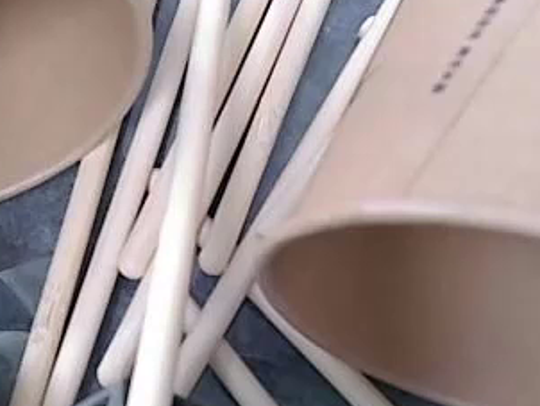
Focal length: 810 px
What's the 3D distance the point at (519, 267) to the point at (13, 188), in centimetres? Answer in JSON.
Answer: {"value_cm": 9.9}
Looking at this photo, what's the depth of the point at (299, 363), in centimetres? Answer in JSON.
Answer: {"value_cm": 15.6}
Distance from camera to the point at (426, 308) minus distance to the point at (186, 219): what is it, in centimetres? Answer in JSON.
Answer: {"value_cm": 3.6}
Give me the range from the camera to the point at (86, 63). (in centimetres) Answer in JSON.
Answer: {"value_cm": 15.5}
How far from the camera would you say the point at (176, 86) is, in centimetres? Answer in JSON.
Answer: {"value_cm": 16.8}
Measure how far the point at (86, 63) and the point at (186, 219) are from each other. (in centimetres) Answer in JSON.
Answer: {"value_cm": 5.4}
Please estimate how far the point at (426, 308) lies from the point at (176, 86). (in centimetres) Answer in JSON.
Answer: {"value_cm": 6.7}
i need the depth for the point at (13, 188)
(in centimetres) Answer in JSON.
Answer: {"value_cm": 15.9}
